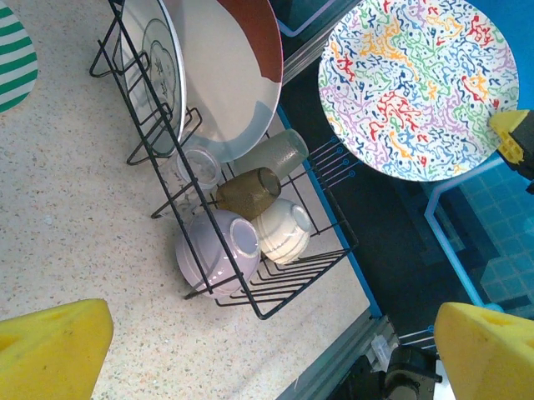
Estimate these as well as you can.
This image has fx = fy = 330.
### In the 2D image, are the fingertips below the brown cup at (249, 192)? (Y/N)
Y.

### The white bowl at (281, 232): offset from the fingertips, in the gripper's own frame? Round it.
The gripper should go 1 centimeter to the right, 20 centimeters down and 36 centimeters forward.

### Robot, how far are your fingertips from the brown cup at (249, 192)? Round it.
roughly 38 centimeters

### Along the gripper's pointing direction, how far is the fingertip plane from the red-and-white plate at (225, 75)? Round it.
38 centimeters or so.

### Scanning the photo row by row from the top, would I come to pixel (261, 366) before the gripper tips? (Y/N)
N.

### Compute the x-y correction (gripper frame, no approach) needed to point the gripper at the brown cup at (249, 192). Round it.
The in-plane displacement from the gripper axis to the brown cup at (249, 192) amounts to 3 centimeters left and 13 centimeters down.

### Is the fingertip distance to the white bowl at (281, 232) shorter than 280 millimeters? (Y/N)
N

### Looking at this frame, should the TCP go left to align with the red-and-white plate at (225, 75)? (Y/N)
Y

